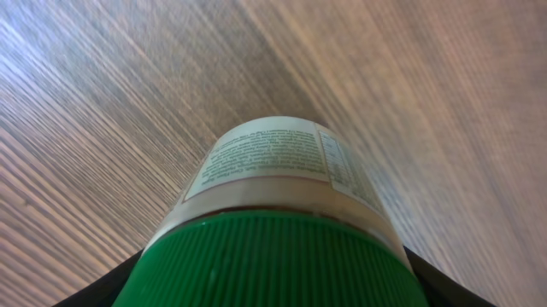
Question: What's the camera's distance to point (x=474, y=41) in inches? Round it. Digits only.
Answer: 5

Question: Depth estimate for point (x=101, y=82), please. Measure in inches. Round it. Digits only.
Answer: 5

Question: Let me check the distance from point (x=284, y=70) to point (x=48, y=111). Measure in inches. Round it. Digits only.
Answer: 4

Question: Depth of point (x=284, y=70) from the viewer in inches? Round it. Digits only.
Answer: 5

